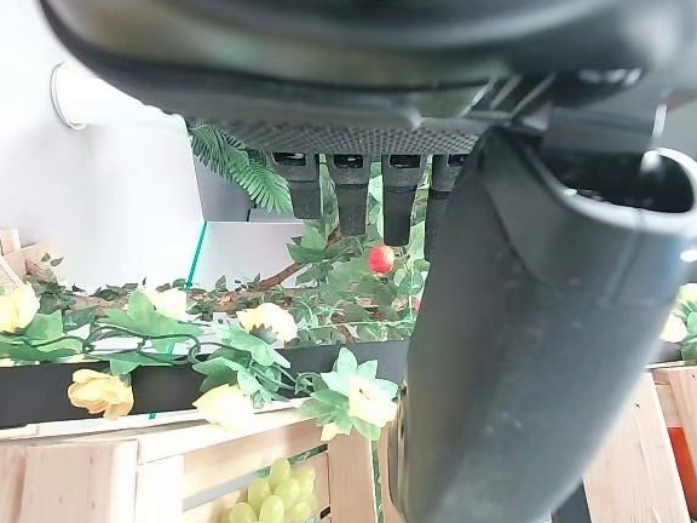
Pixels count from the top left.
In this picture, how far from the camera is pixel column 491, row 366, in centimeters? 6.8 cm.
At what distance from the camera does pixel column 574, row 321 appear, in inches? 2.3 in.
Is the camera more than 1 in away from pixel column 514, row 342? Yes.
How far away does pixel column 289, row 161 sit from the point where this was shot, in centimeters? 11.5 cm.
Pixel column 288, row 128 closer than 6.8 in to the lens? Yes.
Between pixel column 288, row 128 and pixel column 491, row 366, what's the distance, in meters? 0.063 m.
